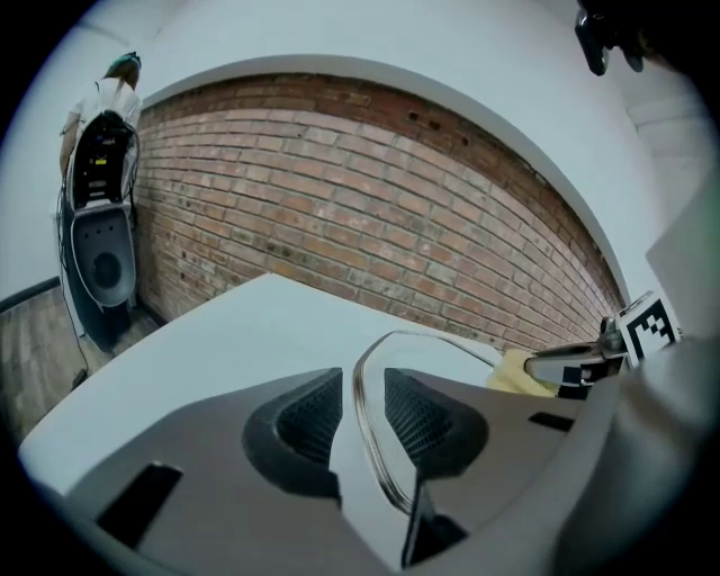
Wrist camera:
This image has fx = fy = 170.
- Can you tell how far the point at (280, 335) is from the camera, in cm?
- 24.9 cm
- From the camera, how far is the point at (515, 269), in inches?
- 21.1 in
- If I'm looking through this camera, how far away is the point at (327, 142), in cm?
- 44.5 cm
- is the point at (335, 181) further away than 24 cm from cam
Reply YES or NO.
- YES
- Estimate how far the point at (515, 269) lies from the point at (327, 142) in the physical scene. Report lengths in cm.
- 82.4 cm
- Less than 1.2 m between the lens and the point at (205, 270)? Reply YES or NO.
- YES
